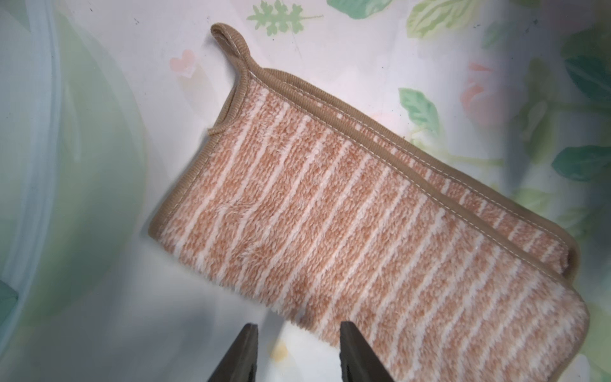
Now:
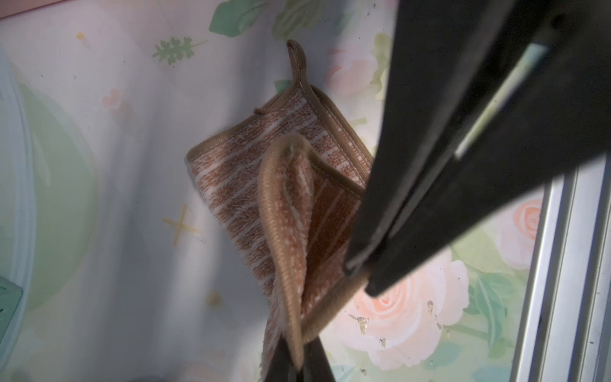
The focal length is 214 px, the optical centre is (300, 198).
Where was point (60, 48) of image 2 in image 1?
out of view
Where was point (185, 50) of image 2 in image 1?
[292, 21]
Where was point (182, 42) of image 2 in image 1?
[290, 10]
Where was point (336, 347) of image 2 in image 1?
out of view
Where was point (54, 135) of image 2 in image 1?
[96, 94]
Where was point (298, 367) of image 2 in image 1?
moved
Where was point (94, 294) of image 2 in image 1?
[117, 318]
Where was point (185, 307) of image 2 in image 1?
hidden
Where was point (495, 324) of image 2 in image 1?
out of view
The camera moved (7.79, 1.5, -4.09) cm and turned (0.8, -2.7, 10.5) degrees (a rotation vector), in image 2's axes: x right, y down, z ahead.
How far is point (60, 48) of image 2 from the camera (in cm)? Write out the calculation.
In image 1: out of view, so can't triangulate
Depth ≈ 18.0 cm
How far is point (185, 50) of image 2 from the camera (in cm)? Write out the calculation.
In image 1: (292, 21)
Lens distortion: small, but non-square pixels can throw off triangulation
Depth ≈ 17.8 cm
